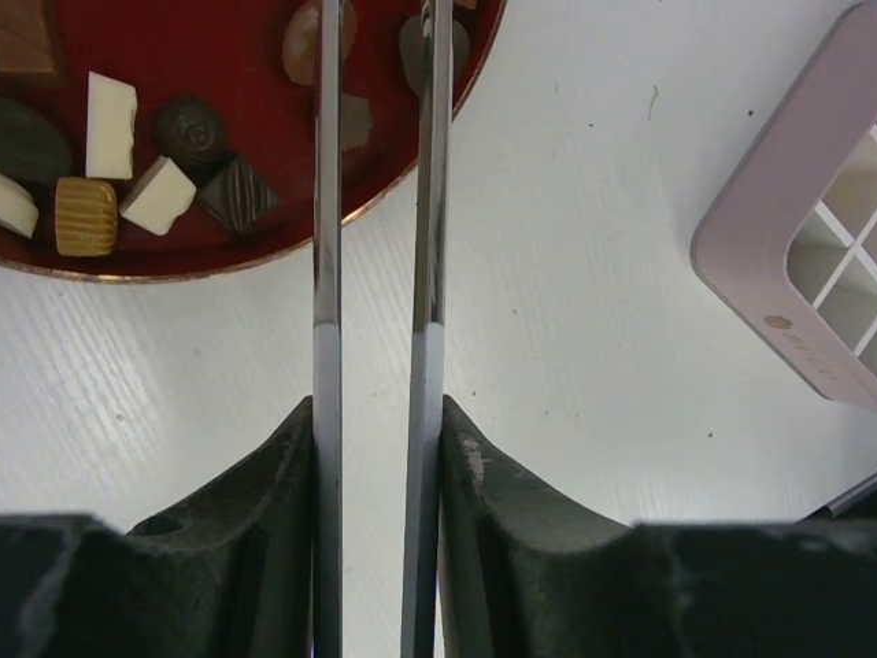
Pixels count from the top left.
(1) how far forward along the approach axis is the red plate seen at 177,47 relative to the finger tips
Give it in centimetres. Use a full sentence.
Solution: The axial distance from the jaws to the red plate seen at 177,47 is 15.3 centimetres.
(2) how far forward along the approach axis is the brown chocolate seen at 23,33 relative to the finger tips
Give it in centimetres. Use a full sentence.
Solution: The axial distance from the jaws to the brown chocolate seen at 23,33 is 12.7 centimetres.
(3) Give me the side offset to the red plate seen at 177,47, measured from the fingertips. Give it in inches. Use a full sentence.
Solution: Seen from the wrist camera, the red plate seen at 177,47 is offset from the fingertips by 3.1 inches to the left.
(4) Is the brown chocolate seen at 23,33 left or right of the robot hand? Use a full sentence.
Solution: To line up with the brown chocolate seen at 23,33, the gripper must shift left.
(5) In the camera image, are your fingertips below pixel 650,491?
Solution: No.
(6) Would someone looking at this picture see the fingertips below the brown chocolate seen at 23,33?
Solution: Yes.
